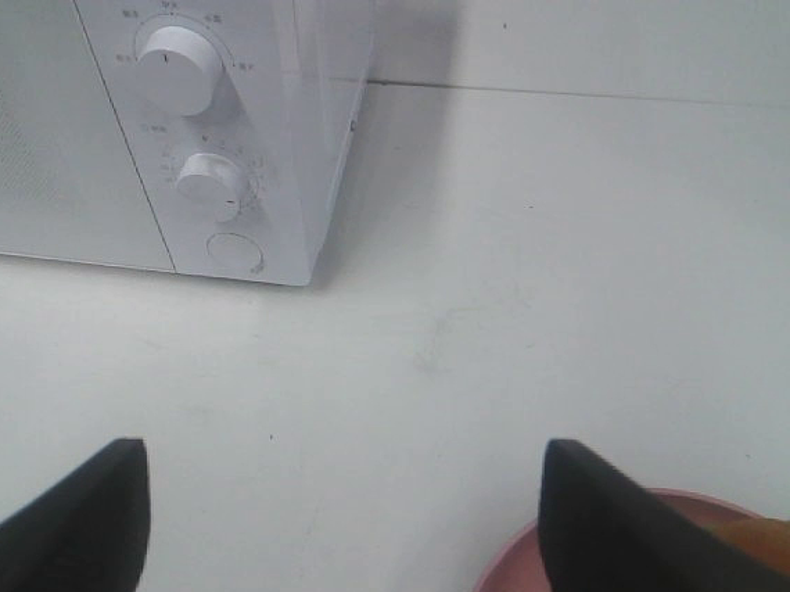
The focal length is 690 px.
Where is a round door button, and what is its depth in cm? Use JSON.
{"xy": [178, 63], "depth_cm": 30.6}
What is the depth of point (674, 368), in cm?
42.1
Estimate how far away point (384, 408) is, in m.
0.411
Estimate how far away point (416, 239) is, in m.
0.490
